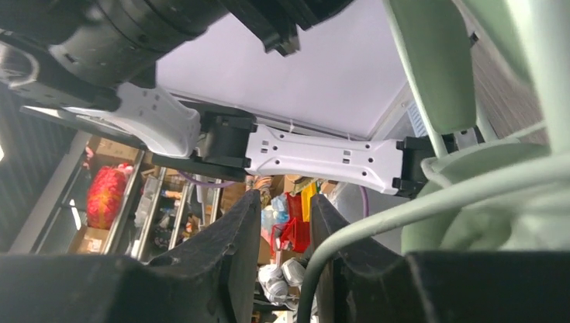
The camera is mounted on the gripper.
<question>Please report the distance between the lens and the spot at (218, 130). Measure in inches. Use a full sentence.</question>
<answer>From the look of it, the spot at (218, 130) is 15.9 inches from the camera.</answer>
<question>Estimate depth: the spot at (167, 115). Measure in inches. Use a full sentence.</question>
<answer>Seen from the camera, the spot at (167, 115) lies at a depth of 14.0 inches.</answer>
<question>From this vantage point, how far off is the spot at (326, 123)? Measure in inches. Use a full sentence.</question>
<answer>In camera coordinates, the spot at (326, 123) has a depth of 31.9 inches.</answer>
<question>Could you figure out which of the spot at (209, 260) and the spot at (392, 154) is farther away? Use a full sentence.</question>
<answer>From the camera's viewpoint, the farther of the spot at (209, 260) and the spot at (392, 154) is the spot at (392, 154).</answer>
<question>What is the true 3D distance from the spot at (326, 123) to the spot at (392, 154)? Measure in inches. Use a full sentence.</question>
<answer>Going straight from the spot at (326, 123) to the spot at (392, 154) covers 16.5 inches.</answer>
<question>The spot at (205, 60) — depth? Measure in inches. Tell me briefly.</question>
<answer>The spot at (205, 60) sits 26.4 inches from the camera.</answer>
